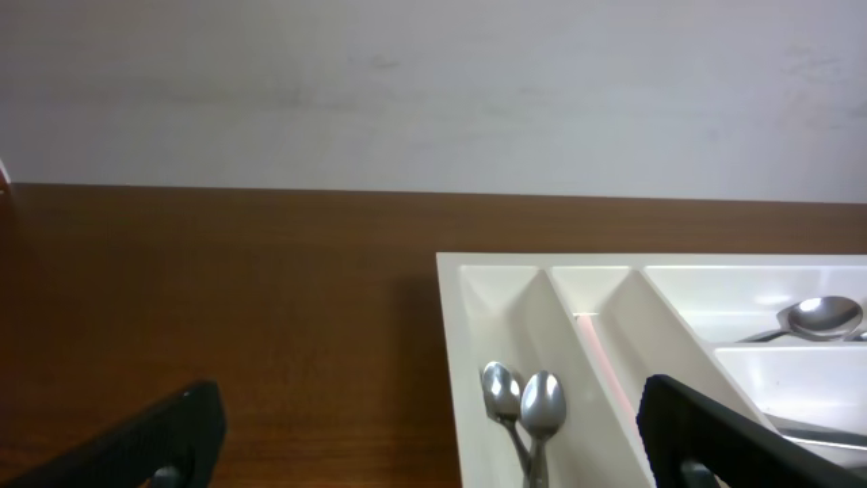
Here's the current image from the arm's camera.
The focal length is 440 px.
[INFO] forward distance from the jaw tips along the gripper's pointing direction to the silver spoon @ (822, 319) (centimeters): 24.1
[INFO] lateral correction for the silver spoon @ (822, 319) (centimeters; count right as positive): 33.7
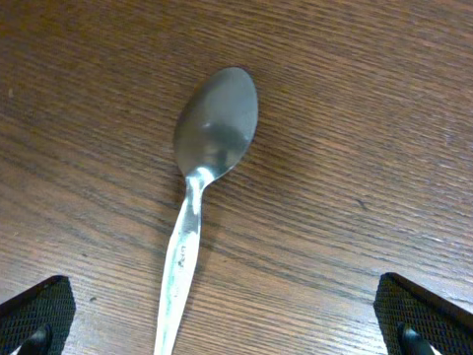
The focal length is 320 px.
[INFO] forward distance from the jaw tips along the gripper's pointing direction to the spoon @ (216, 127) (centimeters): 3.9
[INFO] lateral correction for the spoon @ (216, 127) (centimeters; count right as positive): -0.3
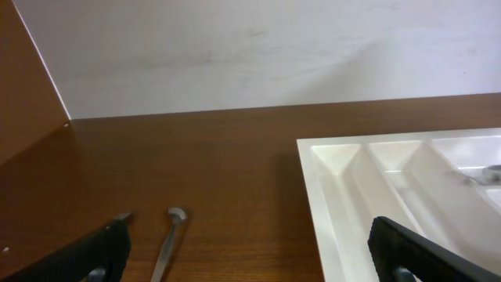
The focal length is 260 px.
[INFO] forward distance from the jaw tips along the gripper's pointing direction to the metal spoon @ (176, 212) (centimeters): 19.1
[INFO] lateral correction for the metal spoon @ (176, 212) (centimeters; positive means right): -10.0
